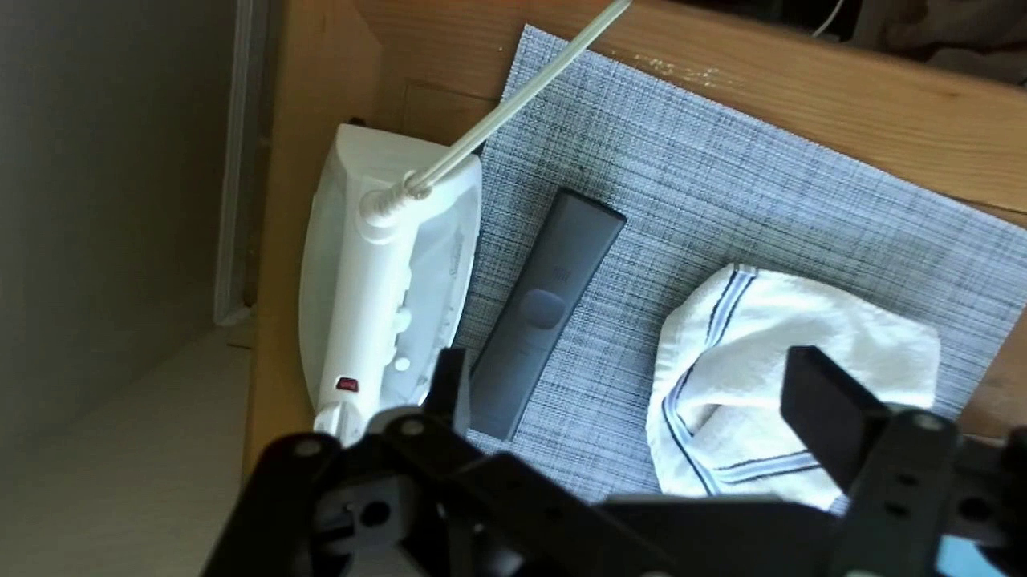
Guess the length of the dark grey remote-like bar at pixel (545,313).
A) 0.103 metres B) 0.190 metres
B

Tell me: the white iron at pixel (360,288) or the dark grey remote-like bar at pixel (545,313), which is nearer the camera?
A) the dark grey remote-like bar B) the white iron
B

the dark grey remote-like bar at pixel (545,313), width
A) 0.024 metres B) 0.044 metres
B

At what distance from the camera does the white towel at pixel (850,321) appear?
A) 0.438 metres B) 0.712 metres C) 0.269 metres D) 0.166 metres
A

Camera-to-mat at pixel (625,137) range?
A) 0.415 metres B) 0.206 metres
A

